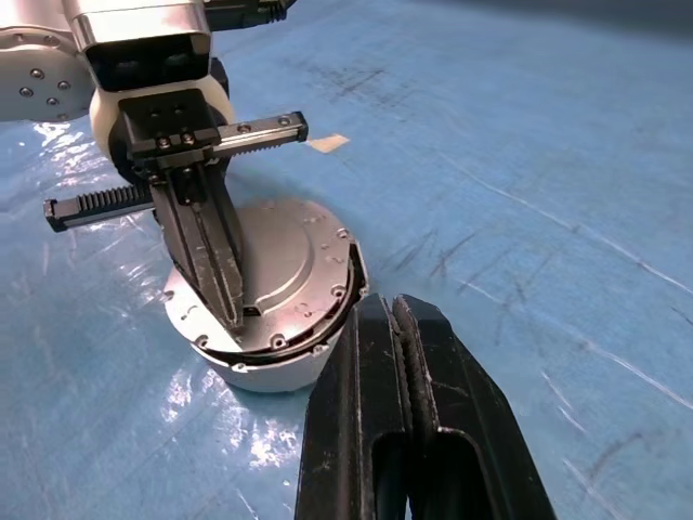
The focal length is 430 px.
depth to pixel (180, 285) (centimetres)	19.1
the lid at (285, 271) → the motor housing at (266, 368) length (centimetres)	4.1
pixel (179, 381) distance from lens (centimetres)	21.4
